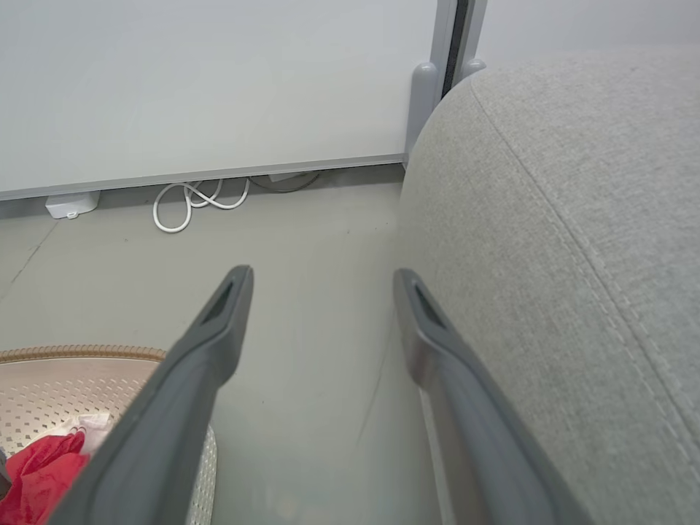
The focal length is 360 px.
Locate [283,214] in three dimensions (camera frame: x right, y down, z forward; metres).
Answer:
(-0.134, -0.096, 0.698)

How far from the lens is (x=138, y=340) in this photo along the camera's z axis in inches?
20.04

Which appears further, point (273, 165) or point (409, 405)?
point (273, 165)

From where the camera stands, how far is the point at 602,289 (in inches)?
6.00

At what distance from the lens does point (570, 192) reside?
18.6 cm

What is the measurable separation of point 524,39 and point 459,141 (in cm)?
43.0

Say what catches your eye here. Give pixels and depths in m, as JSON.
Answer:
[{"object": "grey seat", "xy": [628, 219], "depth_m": 0.164}]

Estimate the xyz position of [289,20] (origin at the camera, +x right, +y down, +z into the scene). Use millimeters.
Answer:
(-88, -350, 500)

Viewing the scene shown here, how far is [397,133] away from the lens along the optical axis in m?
0.658

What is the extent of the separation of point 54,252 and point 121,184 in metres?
0.180

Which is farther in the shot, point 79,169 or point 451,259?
point 79,169

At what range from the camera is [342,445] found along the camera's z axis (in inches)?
16.58

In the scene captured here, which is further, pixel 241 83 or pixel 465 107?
pixel 241 83

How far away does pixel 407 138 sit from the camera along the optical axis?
666 mm

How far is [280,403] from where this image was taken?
45.3 centimetres

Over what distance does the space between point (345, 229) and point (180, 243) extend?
30.9cm

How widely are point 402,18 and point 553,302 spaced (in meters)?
0.517

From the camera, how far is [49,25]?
455 mm
